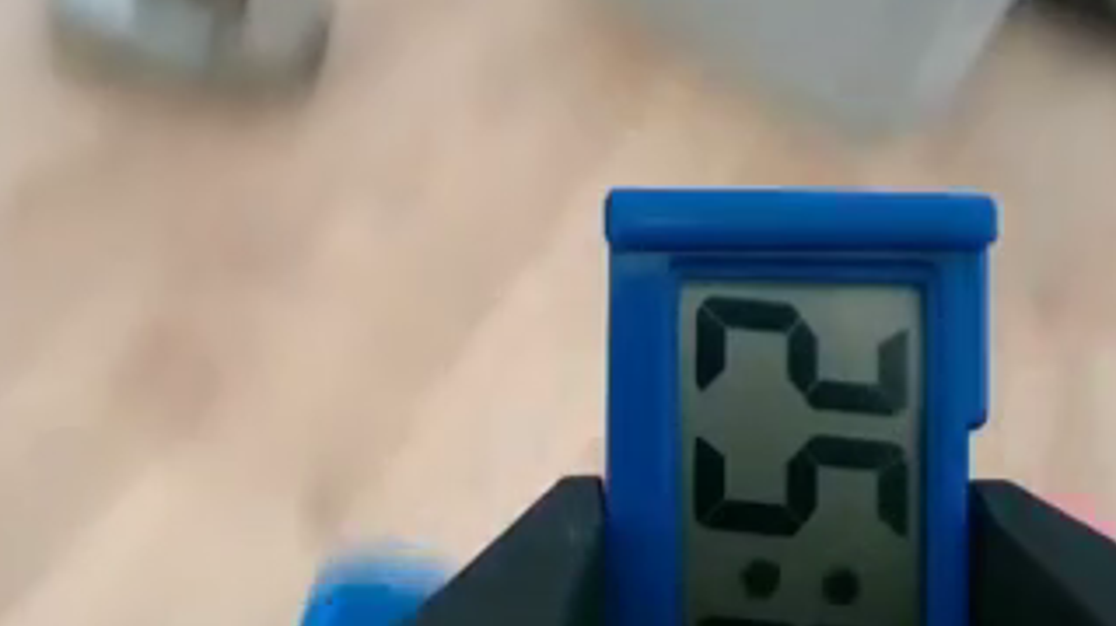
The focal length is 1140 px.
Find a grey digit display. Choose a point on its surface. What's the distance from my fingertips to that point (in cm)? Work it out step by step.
Where the fingertips would meet: at (782, 520), depth: about 11.0 cm
Grey digit display: at (795, 351), depth: about 9.9 cm
Forward = object depth - fingertip depth = 9.9 - 11.0 = -1.1 cm
Right of the fingertips: about 0.0 cm
Down from the fingertips: about -1.7 cm
Total distance = sqrt(forward^2 + right^2 + down^2) = sqrt((-1.1)^2 + 0.0^2 + (-1.7)^2) = 2.0 cm
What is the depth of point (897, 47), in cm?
46.7
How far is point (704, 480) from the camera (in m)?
0.098
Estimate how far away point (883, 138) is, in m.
0.509
